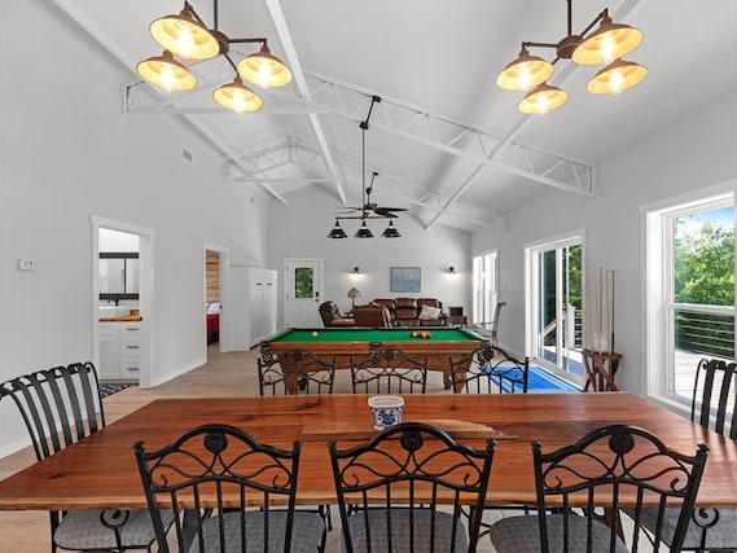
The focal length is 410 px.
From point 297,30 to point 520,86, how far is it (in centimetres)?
294

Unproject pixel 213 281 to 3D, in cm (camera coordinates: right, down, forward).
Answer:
(-384, 13, 1026)

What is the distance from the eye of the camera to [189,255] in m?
6.78

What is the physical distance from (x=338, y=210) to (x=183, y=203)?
213 inches

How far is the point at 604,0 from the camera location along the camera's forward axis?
2645mm

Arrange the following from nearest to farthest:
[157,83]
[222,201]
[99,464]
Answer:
[99,464], [157,83], [222,201]

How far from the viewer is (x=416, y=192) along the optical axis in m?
9.58

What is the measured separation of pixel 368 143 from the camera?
7.06 meters

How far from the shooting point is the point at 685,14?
99.8 inches

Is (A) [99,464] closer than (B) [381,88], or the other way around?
(A) [99,464]

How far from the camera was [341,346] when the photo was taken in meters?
4.22

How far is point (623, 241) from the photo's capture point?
14.6 feet

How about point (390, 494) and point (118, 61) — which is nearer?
point (390, 494)

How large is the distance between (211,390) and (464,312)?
299 inches

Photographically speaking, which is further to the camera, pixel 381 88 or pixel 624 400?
pixel 381 88

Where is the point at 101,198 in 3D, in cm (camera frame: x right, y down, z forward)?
(-300, -88, 470)

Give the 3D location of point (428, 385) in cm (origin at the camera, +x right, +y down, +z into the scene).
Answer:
(86, 157, 589)

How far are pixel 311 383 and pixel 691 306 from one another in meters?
4.60

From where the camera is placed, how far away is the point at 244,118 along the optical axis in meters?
7.12

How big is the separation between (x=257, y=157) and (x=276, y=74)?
6.75m

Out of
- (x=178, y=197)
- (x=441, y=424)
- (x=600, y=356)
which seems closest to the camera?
(x=441, y=424)

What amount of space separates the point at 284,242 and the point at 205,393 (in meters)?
6.53

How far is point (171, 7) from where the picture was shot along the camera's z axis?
13.4 ft
